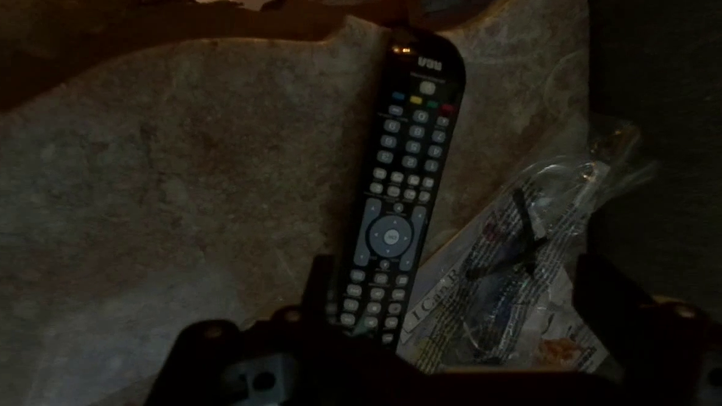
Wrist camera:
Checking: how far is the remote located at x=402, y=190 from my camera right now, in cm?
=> 25.3 cm
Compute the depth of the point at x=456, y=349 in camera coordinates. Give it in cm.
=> 30.2 cm
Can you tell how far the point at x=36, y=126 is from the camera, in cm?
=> 20.1 cm
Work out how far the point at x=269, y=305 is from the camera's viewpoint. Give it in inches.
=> 10.8 in
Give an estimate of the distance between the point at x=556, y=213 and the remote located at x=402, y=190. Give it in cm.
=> 10.9 cm
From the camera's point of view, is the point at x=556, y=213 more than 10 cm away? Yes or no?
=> yes
